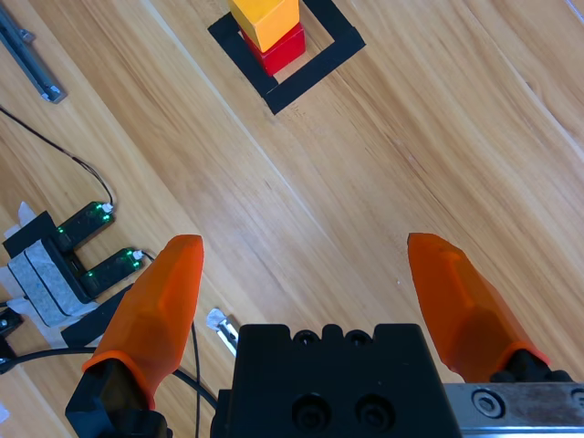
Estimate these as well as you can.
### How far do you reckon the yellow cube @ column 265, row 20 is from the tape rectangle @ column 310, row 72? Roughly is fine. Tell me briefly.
82 millimeters

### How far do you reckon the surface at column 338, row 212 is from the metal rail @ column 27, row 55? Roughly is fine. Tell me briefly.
317 millimeters

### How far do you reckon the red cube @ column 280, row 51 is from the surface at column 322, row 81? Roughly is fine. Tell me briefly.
48 millimeters

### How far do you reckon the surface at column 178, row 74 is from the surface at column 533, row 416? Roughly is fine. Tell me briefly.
348 millimeters

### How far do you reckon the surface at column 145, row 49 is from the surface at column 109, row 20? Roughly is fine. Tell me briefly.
45 millimeters

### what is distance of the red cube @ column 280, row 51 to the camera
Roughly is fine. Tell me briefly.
292 millimeters, roughly.

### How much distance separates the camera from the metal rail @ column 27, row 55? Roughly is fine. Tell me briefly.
Roughly 322 millimeters.

